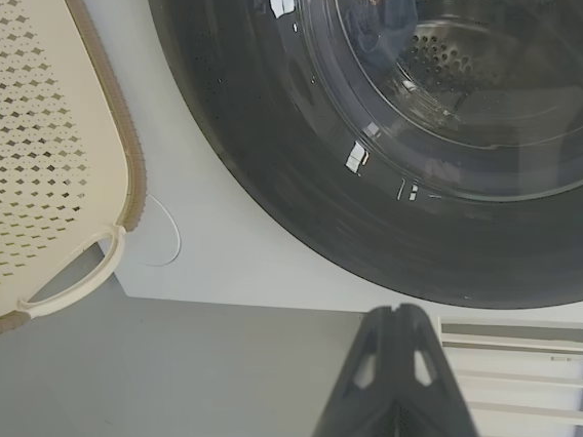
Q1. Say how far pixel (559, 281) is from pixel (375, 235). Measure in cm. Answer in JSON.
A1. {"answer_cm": 15.2}

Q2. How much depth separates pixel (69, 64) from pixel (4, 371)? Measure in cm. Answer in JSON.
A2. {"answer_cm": 7.8}

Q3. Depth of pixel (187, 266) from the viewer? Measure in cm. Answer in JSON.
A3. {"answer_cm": 53.9}

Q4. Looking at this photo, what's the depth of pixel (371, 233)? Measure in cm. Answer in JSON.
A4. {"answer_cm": 40.3}

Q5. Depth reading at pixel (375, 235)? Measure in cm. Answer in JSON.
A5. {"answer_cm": 40.3}

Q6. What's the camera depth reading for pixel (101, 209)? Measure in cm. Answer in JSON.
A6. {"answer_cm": 45.7}

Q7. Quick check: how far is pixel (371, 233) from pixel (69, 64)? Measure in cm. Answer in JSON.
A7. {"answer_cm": 26.1}

